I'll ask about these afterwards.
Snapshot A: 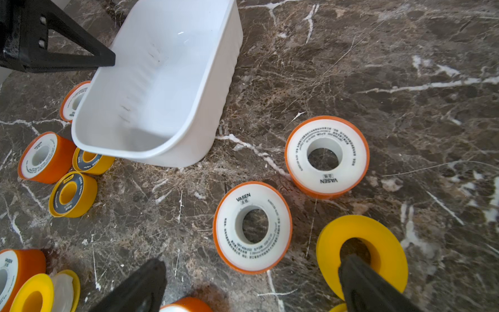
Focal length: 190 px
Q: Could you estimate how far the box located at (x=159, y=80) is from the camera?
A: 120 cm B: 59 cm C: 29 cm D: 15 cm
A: C
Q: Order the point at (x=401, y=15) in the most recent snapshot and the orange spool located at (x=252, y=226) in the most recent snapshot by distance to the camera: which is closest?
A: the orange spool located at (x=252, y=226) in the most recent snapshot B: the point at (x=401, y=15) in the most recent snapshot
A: A
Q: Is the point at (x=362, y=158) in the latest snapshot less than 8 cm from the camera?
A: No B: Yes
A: A
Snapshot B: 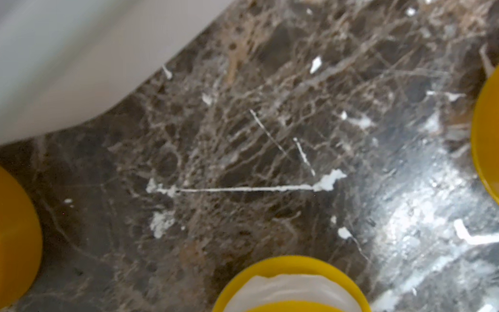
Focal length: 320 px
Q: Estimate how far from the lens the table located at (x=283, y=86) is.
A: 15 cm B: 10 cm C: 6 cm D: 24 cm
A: B
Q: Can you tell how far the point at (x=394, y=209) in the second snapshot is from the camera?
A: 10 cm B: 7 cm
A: A
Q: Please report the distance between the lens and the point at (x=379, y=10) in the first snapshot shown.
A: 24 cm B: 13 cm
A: A
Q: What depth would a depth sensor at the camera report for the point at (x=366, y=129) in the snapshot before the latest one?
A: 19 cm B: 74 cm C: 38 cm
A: A
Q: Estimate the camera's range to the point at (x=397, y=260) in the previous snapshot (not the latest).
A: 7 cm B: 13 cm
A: B
